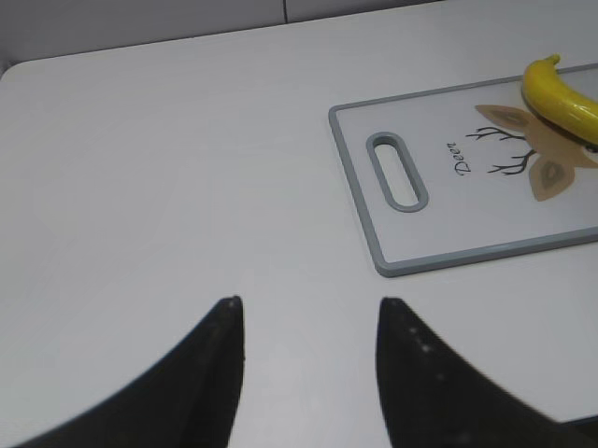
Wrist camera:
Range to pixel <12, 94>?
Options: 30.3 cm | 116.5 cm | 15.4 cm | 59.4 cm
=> 59.4 cm
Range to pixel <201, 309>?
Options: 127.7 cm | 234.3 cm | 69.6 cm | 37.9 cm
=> 37.9 cm
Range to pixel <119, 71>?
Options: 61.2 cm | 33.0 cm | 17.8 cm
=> 61.2 cm
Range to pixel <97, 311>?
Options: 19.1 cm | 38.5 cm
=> 38.5 cm
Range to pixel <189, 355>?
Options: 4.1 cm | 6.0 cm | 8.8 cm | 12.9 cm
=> 8.8 cm
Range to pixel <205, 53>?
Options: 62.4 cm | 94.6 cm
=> 62.4 cm
